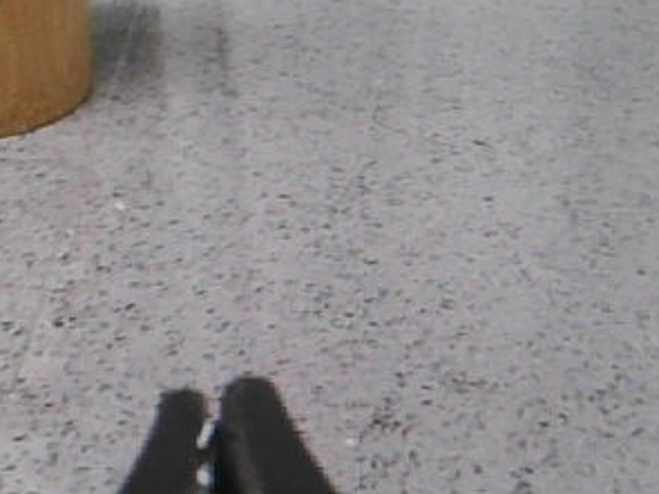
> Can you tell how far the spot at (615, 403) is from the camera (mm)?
Roughly 255 mm.
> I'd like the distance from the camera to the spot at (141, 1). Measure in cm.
Close to 44.0 cm.
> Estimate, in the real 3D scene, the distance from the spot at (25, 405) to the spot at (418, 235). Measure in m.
Best guess: 0.119 m.
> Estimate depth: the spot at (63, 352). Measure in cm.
Looks like 25.6 cm.
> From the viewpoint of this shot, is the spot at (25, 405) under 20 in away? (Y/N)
Y
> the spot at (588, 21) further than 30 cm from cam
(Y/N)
Y
